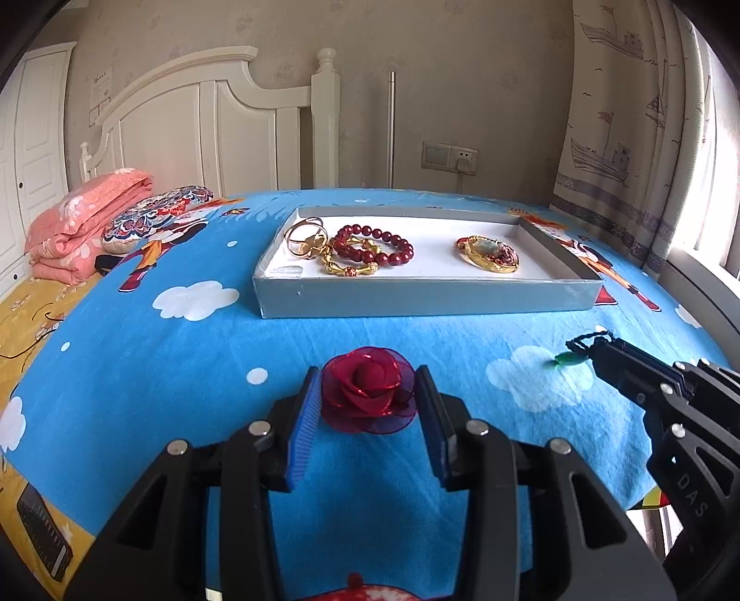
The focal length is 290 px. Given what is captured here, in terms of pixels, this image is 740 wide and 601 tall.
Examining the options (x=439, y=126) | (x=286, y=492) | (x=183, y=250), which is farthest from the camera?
(x=439, y=126)

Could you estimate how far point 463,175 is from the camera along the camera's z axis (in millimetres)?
810

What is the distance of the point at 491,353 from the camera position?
0.559 feet

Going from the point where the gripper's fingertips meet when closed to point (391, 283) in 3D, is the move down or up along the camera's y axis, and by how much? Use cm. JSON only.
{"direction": "up", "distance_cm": 4.8}

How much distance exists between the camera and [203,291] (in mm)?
222

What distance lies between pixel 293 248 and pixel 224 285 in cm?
7.8

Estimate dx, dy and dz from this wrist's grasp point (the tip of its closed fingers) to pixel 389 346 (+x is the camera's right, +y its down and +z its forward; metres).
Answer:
(0.013, -0.009, 0.045)

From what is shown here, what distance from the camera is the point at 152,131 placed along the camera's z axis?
75.8cm

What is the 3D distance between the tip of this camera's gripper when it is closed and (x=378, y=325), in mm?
65

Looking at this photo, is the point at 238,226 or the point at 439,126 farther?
the point at 439,126

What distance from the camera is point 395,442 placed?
121mm

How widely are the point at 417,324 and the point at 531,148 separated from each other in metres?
0.886

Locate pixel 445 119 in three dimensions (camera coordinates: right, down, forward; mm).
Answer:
(234, -568, 723)

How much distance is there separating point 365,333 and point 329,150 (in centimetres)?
76.4

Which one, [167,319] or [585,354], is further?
[167,319]

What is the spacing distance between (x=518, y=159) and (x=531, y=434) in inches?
36.09

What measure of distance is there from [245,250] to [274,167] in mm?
689

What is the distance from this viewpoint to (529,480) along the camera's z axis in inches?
2.50

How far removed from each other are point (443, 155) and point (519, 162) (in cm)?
25.8

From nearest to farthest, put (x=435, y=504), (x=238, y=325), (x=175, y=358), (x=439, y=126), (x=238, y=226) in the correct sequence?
(x=435, y=504), (x=175, y=358), (x=238, y=325), (x=238, y=226), (x=439, y=126)

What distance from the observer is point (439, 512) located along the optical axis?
91 millimetres

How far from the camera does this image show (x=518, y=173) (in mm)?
772

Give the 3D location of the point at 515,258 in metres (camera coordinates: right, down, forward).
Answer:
(0.145, -0.046, 0.253)

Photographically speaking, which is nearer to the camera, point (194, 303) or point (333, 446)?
point (333, 446)

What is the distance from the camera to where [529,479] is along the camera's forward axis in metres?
0.063

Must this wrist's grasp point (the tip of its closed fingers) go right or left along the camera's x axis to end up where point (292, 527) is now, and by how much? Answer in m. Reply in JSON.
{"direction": "left", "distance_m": 0.030}

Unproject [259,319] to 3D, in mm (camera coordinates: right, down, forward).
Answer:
(-79, 11, 194)
